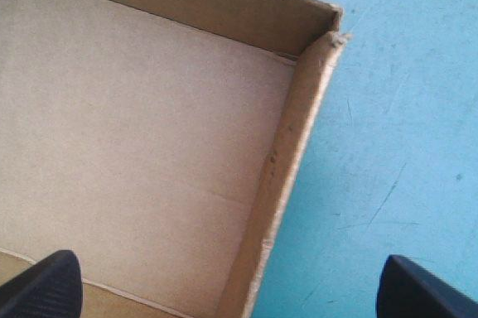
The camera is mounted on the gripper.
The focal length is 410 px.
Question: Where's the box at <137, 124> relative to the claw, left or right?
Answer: Left.

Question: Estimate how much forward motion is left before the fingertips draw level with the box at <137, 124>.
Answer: 5.9 in.

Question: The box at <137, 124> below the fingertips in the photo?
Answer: No.

